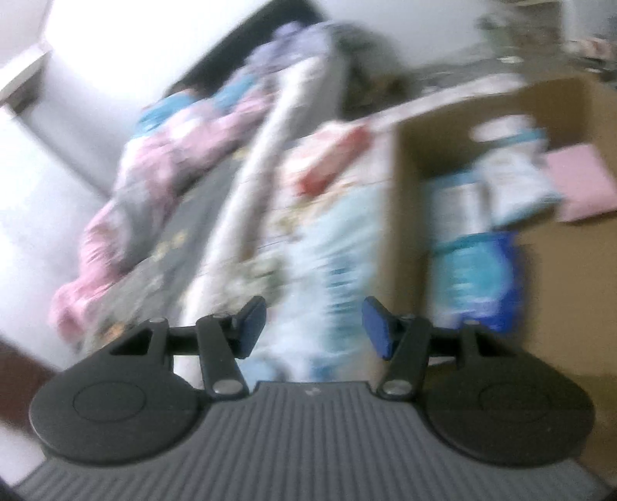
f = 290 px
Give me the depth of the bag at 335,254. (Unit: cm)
28.2
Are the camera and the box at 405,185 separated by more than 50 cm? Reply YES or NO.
NO
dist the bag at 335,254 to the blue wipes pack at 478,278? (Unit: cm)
14.6
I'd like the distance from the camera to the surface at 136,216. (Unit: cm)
102.0
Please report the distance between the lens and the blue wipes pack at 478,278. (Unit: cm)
24.9
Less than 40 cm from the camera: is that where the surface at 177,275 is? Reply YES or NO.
NO
